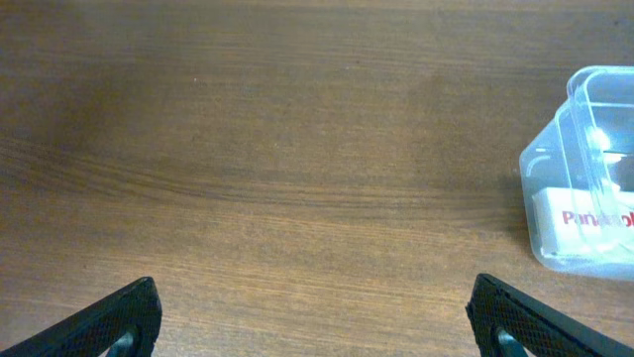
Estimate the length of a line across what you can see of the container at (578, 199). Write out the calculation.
Physical size ~ 15.8 cm
Opposite edges: (577, 72), (577, 273)
Size in the image = 273 - 72 = 201 px
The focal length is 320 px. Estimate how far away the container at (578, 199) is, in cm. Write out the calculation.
Depth = focal length * physical size / size in the image = 320 * 15.8 / 201 = 25.2 cm
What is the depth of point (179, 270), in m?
0.29
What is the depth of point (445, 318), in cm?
25.7
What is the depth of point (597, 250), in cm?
24.2
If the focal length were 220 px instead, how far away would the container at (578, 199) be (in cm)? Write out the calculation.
Depth = focal length * physical size / size in the image = 220 * 15.8 / 201 = 17.3 cm
